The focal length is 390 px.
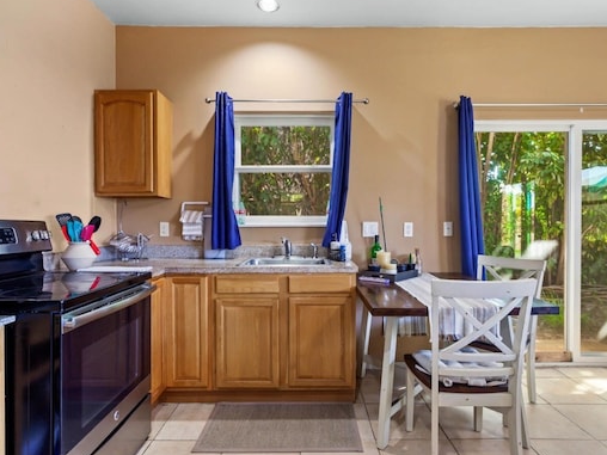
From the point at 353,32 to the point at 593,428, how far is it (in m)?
3.04

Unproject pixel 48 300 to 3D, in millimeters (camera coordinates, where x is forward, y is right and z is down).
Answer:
(1366, -878, 250)

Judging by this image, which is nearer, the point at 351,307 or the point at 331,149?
the point at 351,307

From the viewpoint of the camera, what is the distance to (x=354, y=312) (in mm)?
2460

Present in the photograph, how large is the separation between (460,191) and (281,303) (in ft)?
5.18

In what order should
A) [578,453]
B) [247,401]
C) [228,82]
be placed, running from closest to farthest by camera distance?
1. [578,453]
2. [247,401]
3. [228,82]

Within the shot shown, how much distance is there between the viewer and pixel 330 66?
300cm

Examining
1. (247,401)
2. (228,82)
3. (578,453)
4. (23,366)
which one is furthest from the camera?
(228,82)

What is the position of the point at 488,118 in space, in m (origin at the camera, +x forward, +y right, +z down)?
(3.01, 1.45, -0.85)

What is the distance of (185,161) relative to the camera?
3.04 metres

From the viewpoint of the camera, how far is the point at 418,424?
2235mm

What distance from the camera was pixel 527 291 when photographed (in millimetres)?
1657

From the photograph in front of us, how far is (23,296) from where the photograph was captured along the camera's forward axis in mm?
1424

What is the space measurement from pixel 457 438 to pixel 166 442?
5.08 ft

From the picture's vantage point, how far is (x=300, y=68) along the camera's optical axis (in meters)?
3.00

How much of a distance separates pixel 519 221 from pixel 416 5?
1851 millimetres

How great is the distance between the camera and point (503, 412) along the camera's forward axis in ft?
6.87

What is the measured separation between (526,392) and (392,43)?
106 inches

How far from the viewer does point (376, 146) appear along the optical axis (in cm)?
302

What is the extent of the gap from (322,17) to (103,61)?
1646mm

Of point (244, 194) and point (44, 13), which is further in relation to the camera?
point (244, 194)

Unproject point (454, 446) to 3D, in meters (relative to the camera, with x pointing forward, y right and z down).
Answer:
(2.03, 0.78, 1.13)

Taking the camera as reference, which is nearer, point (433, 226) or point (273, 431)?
point (273, 431)
